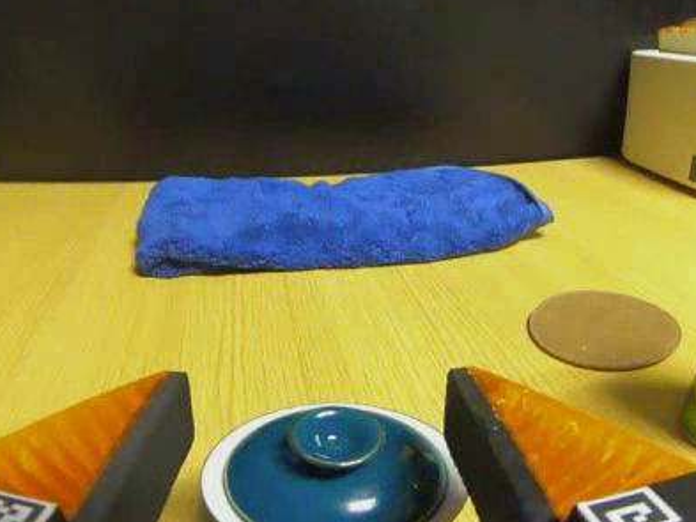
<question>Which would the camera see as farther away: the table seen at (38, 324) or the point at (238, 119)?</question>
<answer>the point at (238, 119)</answer>
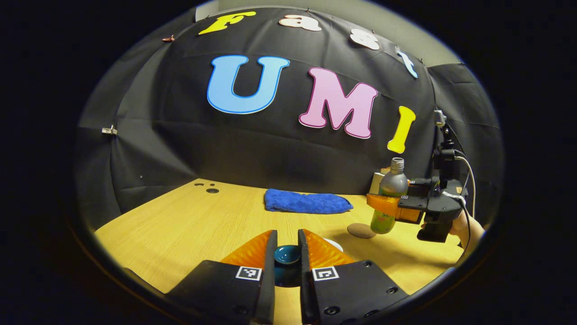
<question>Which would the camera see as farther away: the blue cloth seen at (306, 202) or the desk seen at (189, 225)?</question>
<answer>the blue cloth</answer>
